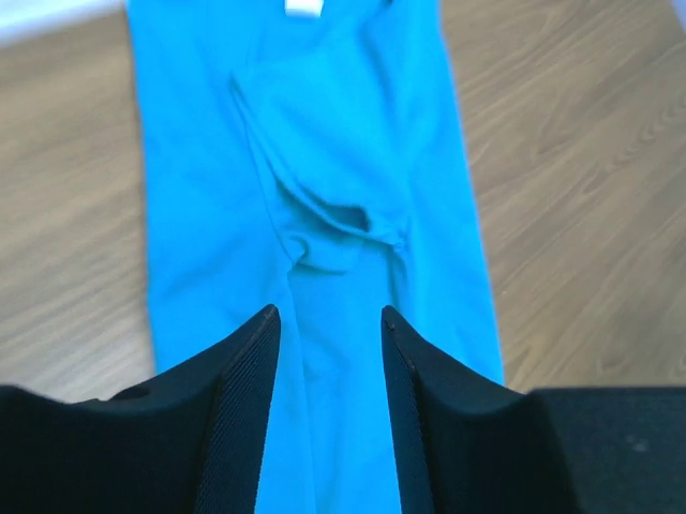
**Am I right that the point at [483, 479] is closer to the camera than the point at [420, 289], or not?**
yes

**Would you say the point at [55, 110] or the point at [547, 260] is farther from the camera?**
the point at [547, 260]

**Depth estimate for the point at [274, 252], please. Report lengths in metres. Round it.**
around 0.28 meters

**Give me the depth of the point at [520, 336]. Report lengths in metres. Round it.**
around 0.36 meters

